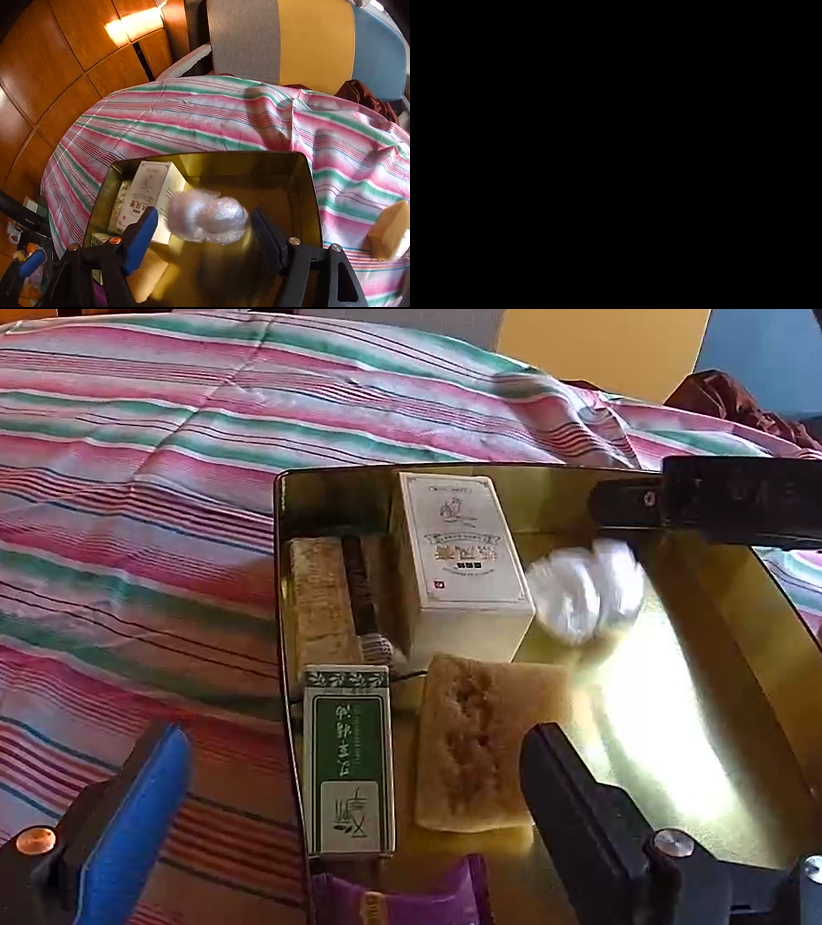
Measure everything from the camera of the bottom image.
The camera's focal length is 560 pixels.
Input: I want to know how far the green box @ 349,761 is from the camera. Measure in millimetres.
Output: Around 184 mm.
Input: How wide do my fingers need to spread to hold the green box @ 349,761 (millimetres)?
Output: About 31 mm.
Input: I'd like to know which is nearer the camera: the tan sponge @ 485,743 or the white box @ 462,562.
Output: It looks like the tan sponge is nearer.
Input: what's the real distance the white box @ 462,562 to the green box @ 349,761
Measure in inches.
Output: I get 4.1 in.
